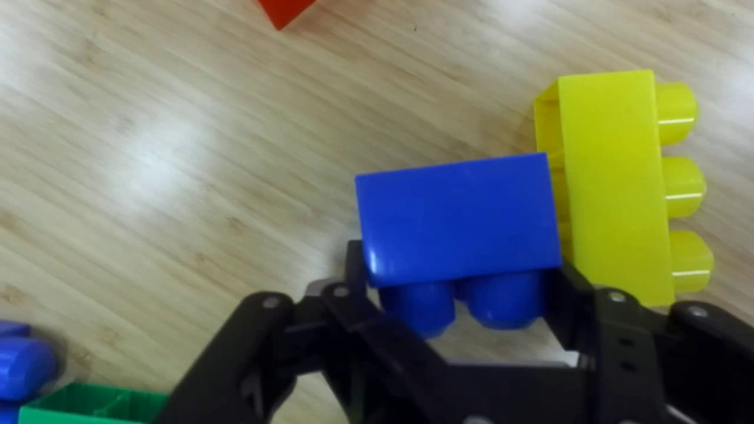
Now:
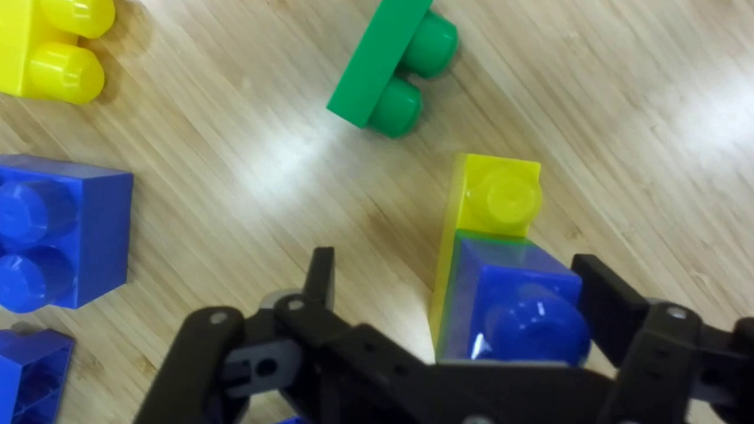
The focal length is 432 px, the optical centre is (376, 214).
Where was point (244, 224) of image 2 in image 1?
out of view
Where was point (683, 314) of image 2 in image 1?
on the gripper
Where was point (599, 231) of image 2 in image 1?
out of view
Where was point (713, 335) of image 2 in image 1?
on the gripper
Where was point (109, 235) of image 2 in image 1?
out of view
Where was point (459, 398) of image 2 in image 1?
on the gripper
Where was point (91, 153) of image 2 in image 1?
hidden
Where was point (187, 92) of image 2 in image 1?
out of view
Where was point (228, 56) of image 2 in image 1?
out of view
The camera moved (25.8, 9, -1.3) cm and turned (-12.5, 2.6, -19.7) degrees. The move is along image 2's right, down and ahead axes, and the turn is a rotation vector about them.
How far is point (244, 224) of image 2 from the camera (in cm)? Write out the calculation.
In image 1: out of view, so can't triangulate
Estimated depth: about 23.2 cm
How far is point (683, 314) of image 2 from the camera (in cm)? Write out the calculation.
In image 1: it moves with the camera, so can't triangulate
Estimated depth: about 11.5 cm
